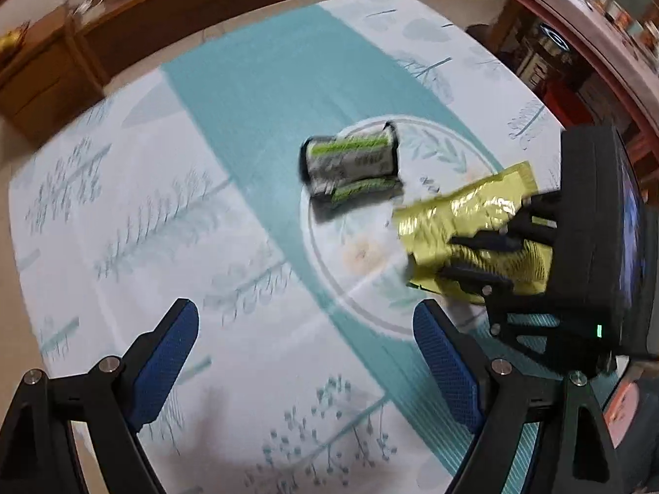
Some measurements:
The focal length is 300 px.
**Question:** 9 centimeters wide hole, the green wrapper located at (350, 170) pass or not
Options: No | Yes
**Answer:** Yes

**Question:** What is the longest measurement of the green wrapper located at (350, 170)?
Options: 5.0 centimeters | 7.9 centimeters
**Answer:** 7.9 centimeters

